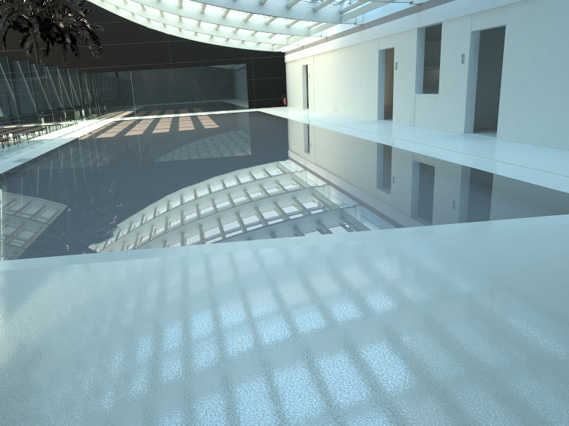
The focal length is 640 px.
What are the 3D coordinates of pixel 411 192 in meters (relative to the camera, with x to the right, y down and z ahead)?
(1.70, -0.25, 8.94)

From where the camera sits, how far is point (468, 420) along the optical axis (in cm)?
271

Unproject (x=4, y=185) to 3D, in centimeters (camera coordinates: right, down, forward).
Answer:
(-523, -51, 1207)

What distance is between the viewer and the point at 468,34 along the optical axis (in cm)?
1637

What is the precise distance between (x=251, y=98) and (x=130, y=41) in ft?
26.9

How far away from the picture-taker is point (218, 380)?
126 inches

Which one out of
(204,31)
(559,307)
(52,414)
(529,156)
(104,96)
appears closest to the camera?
(52,414)

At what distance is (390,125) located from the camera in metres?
21.1

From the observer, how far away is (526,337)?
11.9ft

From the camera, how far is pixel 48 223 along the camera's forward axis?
805 centimetres

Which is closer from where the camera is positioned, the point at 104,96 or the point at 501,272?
the point at 501,272

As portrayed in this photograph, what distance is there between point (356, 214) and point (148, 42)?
122ft

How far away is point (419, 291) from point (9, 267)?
3.75 m

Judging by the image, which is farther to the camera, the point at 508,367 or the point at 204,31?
the point at 204,31

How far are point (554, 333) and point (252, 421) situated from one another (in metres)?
1.92

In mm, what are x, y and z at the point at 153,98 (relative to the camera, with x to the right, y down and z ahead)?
(-8102, -6903, 41436)

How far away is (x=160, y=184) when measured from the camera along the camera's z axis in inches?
437

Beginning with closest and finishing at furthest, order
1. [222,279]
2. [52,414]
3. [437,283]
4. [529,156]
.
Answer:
[52,414] → [437,283] → [222,279] → [529,156]

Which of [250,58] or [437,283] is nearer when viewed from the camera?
[437,283]

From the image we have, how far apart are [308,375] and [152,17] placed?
1372 inches

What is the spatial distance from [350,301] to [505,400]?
5.33 feet

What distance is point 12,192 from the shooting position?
1111 cm

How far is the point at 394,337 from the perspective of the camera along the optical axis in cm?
370
